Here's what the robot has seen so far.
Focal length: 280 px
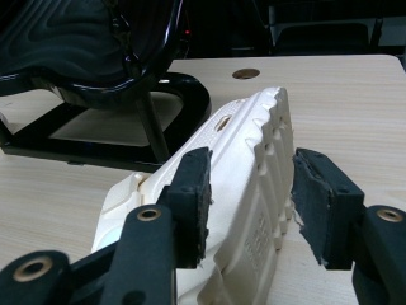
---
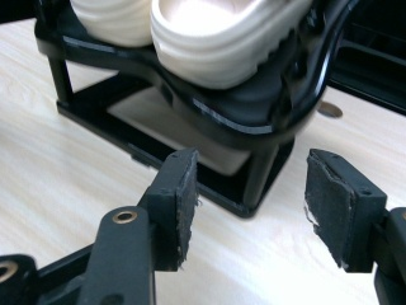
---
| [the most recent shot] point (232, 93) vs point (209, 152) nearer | Point (232, 93). |
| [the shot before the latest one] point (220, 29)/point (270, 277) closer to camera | Point (270, 277). |
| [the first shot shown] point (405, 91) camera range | 350 mm. |
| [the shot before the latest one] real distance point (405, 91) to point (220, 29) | 1627 mm. |
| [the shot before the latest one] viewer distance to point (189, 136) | 336 mm. |
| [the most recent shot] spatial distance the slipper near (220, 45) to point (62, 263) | 160 mm. |
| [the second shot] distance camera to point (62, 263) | 64 mm. |
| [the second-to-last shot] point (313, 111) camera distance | 350 mm. |
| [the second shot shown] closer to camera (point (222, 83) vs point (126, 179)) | Point (222, 83). |
